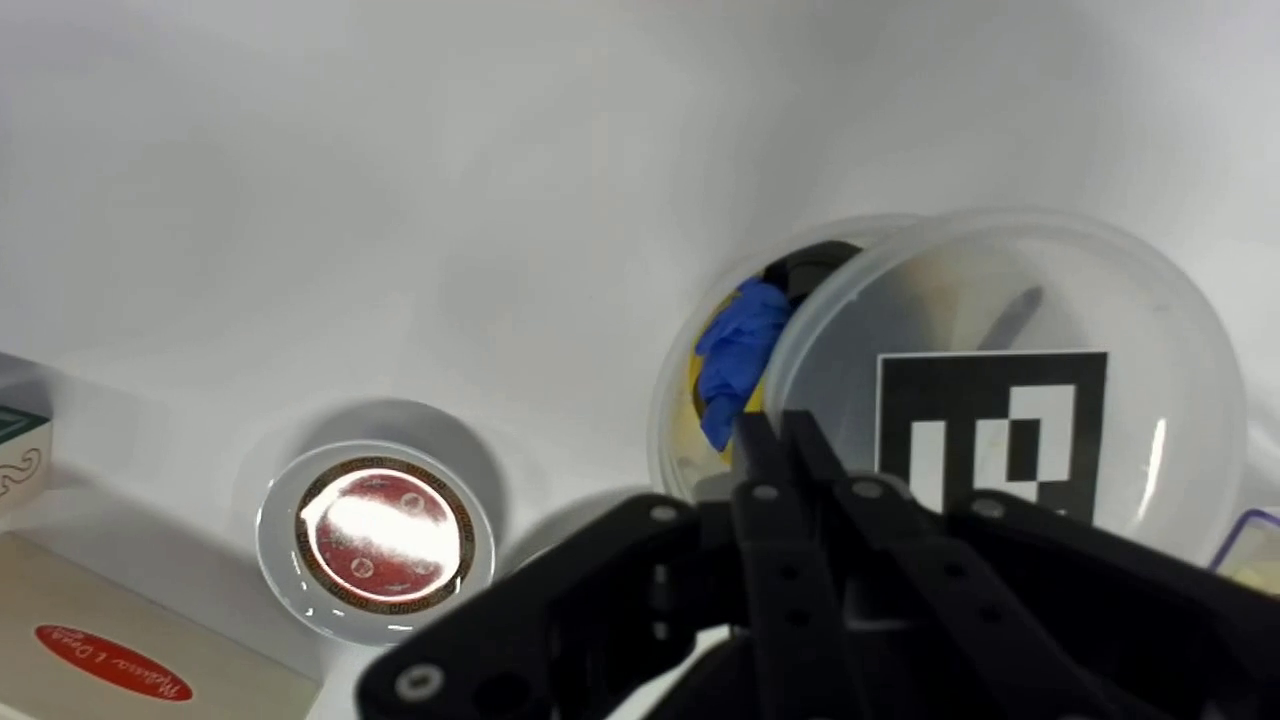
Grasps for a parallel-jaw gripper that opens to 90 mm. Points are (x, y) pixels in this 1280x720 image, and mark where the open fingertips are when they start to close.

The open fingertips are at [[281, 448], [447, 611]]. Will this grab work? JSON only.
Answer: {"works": true}

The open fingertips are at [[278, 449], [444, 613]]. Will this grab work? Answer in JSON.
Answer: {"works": true}

